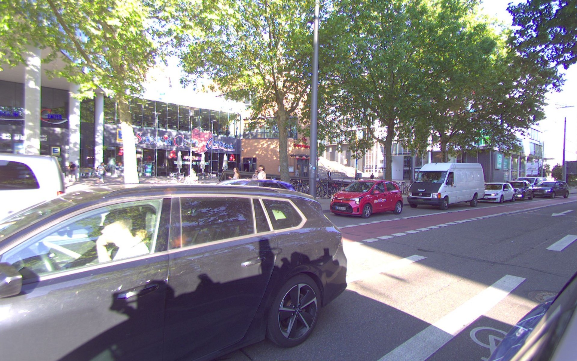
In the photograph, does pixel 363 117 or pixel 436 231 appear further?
pixel 363 117

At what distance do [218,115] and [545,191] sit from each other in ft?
129

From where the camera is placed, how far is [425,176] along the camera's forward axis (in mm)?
17211

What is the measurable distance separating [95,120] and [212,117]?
1940 centimetres

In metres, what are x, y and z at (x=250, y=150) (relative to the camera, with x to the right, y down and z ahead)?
(-5.30, -3.87, 45.85)

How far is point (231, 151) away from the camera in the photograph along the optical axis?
45606 millimetres

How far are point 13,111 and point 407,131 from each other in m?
40.7

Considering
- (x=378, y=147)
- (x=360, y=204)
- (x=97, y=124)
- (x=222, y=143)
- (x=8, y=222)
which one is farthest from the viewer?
(x=378, y=147)

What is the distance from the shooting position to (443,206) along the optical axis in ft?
50.4

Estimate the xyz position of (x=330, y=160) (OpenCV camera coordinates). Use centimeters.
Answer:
(1217, -431, 7953)

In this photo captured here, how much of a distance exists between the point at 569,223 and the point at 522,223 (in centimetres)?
161

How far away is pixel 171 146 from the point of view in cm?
4010

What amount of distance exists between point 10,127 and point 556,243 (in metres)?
38.1

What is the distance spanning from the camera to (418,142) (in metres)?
38.2

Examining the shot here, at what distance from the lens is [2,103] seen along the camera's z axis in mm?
33486

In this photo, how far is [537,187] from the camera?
28687 mm

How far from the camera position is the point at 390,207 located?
12.7m

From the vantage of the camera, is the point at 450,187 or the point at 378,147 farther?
the point at 378,147

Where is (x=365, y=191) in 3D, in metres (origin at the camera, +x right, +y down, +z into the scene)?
(3.16, 0.54, 11.70)

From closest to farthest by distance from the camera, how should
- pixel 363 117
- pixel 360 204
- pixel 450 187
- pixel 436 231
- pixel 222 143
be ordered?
pixel 436 231, pixel 360 204, pixel 450 187, pixel 363 117, pixel 222 143

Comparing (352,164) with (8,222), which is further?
(352,164)

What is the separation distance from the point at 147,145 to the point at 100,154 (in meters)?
5.55

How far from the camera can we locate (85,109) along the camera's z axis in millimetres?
34122
